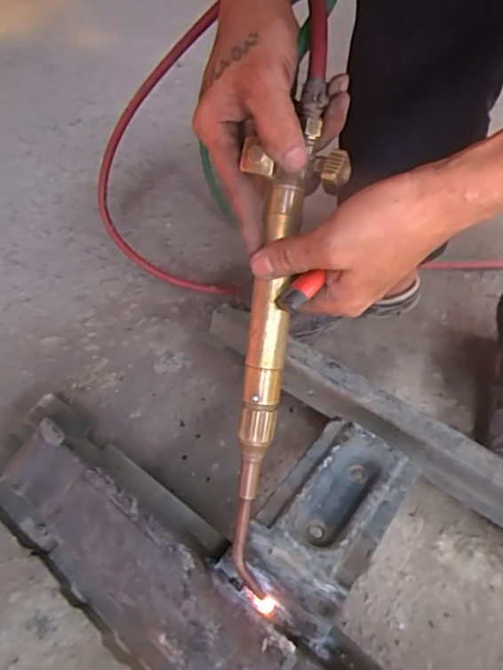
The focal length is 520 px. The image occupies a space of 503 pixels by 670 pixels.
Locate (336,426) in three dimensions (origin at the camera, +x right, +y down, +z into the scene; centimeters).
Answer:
(8.1, 8.8, 50.0)

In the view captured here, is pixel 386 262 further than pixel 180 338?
No

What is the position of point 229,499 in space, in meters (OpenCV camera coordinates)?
(-0.023, 0.175, 0.556)

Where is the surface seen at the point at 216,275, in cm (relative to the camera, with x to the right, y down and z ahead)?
(-5.2, -8.7, 77.4)

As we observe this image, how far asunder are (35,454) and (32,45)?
1153mm

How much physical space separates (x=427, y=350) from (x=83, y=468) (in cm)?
45.3

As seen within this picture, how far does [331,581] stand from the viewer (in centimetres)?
40.8

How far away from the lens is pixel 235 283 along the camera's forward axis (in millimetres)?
767

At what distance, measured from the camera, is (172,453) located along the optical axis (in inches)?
23.27

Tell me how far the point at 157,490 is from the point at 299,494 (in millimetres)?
137

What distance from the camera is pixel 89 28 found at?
4.472 feet

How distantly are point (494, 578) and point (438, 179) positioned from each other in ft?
1.378

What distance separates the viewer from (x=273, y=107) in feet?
0.986

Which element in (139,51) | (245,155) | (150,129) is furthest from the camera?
(139,51)

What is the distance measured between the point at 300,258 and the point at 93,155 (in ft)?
2.535

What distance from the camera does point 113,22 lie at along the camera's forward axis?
1.398 metres

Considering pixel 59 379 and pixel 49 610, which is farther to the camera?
pixel 59 379

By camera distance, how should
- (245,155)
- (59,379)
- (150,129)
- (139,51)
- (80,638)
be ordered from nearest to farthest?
1. (245,155)
2. (80,638)
3. (59,379)
4. (150,129)
5. (139,51)

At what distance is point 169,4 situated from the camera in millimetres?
1501

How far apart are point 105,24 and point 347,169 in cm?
135.6

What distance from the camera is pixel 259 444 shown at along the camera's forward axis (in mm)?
357

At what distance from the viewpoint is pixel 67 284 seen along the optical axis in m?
0.766

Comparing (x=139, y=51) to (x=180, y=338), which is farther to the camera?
(x=139, y=51)
